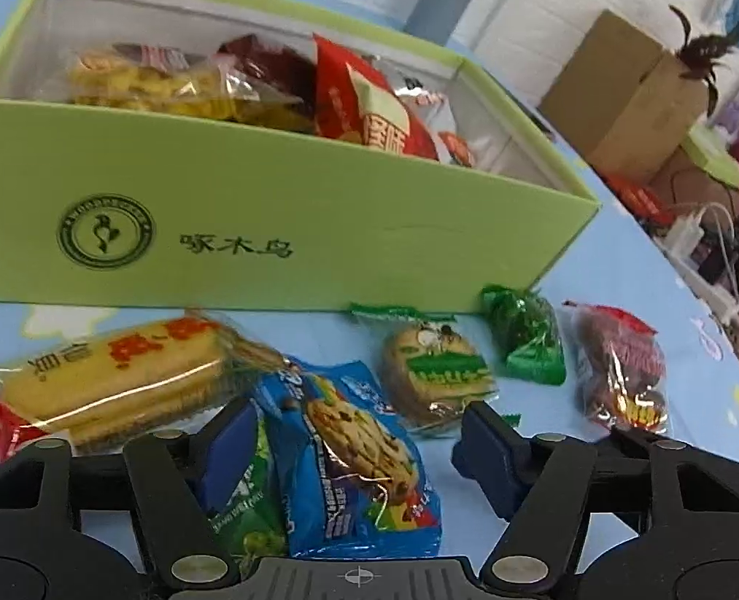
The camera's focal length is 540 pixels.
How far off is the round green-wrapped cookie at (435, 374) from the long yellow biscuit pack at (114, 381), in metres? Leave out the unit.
0.135
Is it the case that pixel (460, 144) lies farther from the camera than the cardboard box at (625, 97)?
No
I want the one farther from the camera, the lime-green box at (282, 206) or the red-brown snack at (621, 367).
red-brown snack
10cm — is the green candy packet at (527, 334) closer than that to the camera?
No
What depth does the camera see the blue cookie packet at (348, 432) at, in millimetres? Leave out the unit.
184
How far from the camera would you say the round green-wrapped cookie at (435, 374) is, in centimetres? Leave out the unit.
23.6
